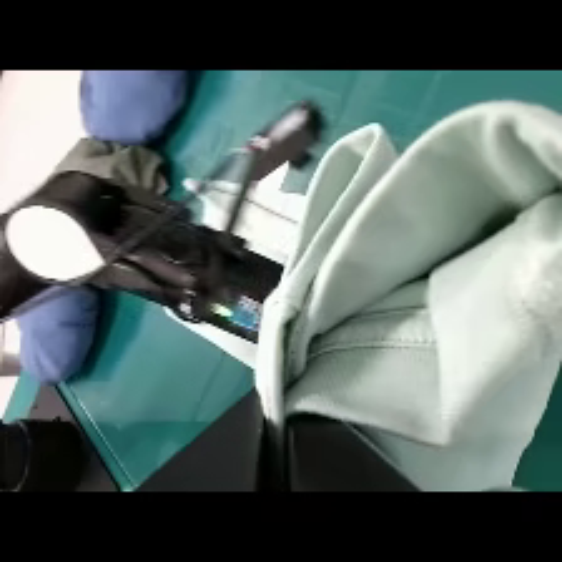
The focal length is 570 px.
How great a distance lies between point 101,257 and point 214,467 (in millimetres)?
267

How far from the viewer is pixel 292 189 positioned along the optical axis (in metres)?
0.511

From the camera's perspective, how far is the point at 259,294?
0.355 meters

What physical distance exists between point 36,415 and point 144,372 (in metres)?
0.296

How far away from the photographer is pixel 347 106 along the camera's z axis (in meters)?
0.494

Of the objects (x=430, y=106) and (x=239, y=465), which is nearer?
(x=239, y=465)

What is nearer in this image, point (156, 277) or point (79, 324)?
point (156, 277)

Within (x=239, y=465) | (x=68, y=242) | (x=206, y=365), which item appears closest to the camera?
(x=239, y=465)

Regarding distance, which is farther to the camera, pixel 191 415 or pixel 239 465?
pixel 191 415

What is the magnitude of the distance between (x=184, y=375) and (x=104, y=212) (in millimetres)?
286

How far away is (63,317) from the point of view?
0.749 meters

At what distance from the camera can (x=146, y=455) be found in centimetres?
64.6

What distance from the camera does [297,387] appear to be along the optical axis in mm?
134

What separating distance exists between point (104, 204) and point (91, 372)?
44.9 cm

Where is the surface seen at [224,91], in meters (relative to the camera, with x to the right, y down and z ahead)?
(-0.021, -0.241, 0.628)

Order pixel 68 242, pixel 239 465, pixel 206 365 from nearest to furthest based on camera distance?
pixel 239 465 < pixel 68 242 < pixel 206 365

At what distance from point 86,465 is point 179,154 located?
40.9 centimetres

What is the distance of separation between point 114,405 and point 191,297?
39.4cm

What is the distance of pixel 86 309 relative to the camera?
0.755 metres

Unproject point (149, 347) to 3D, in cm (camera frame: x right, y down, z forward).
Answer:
(-11.1, 4.1, 67.3)

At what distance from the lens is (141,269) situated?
36.4 centimetres

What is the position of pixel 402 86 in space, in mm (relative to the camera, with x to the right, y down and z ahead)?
(125, -178, 454)

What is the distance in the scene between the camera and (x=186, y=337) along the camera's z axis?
61.8 cm
